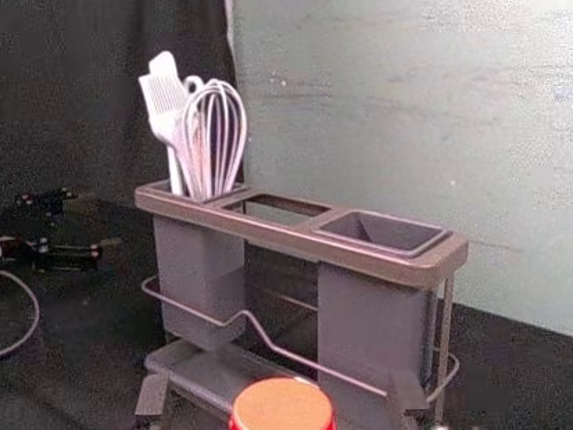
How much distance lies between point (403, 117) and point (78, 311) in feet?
1.899

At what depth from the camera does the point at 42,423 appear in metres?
0.392

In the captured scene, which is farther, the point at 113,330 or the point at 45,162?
the point at 45,162

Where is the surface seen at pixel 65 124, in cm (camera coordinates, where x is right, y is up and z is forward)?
(-37.3, 15.4, 88.9)

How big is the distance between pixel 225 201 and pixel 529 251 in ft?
1.973

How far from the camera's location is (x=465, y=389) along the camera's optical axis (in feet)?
1.478

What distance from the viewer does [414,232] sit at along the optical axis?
33.2 centimetres

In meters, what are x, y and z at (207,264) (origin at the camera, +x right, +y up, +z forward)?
(-0.057, -0.035, 0.393)

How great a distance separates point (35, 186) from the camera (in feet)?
2.888

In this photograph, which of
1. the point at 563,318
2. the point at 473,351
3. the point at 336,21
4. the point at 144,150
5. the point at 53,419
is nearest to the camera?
the point at 53,419

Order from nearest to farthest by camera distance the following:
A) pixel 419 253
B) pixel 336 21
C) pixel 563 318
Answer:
pixel 419 253 < pixel 563 318 < pixel 336 21

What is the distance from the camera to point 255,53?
3.336 ft

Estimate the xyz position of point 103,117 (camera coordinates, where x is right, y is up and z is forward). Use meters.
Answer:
(-0.322, 0.172, 0.930)

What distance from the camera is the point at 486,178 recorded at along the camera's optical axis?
832 mm

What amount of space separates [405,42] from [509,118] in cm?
19.1

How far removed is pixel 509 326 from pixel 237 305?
0.265 m

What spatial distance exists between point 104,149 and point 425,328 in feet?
2.520

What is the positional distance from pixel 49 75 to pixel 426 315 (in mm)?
760

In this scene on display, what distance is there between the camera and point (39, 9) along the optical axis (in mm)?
808

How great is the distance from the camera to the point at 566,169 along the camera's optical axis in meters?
0.765

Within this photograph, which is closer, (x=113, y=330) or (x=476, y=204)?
(x=113, y=330)

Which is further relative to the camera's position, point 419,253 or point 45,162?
point 45,162

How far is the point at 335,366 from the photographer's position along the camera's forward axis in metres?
0.339
